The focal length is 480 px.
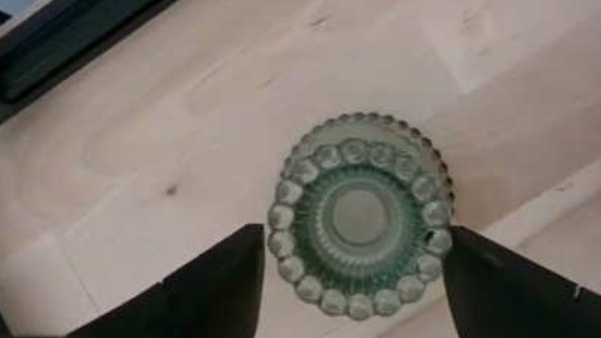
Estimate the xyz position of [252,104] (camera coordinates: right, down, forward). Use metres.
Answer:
(-0.020, -0.026, 0.196)

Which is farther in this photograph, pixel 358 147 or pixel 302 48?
pixel 302 48

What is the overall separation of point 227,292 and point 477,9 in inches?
6.17

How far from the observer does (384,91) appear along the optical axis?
188 millimetres

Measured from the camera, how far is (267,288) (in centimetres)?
19.6

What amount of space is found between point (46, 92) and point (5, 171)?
0.040 meters

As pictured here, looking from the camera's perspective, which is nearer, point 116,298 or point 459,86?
point 459,86

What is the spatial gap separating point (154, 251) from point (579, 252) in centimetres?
16.8

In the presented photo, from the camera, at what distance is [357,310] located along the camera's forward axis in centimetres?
10.2

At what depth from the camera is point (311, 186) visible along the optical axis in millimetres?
103

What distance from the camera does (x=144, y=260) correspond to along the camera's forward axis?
0.203m

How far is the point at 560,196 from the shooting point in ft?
0.588

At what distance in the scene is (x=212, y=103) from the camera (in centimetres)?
19.8

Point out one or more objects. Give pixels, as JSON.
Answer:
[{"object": "olive-green glass holder", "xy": [358, 217]}]

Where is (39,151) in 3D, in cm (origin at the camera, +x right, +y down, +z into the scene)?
(-11.4, -0.7, 21.0)

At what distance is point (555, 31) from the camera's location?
179 millimetres

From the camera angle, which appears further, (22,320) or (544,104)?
(22,320)

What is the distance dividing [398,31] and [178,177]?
107 mm
